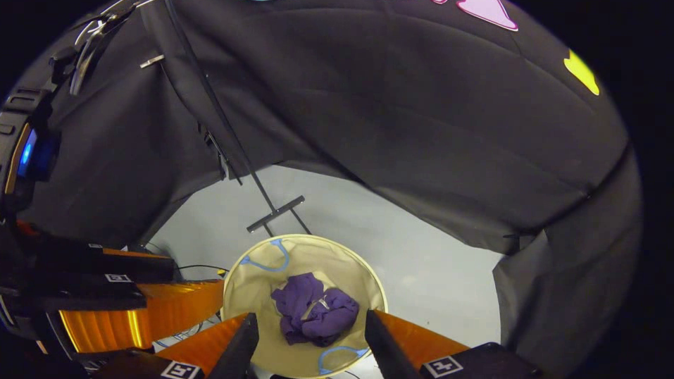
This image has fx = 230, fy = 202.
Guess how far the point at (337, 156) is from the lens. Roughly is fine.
approximately 956 mm

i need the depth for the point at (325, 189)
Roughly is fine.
approximately 1141 mm

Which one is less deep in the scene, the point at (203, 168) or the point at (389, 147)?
the point at (389, 147)

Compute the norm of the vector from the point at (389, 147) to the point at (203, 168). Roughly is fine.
approximately 1049 mm

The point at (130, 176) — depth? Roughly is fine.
approximately 761 mm

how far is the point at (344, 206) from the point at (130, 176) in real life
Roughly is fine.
approximately 1105 mm

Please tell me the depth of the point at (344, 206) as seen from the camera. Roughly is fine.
approximately 1080 mm

